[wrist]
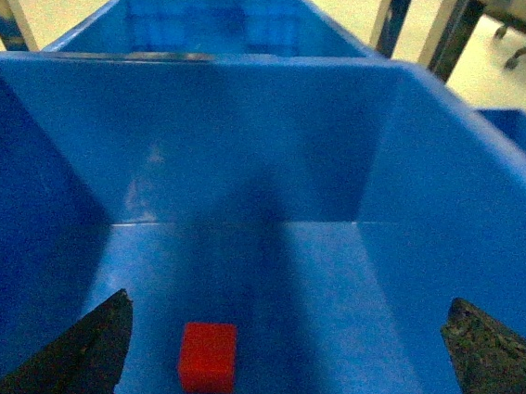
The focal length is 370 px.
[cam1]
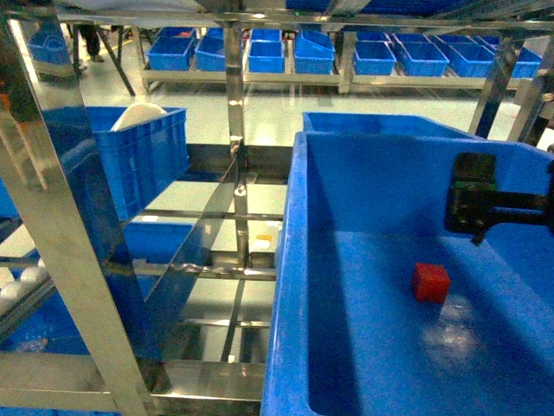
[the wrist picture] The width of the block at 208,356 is 0.038 meters.
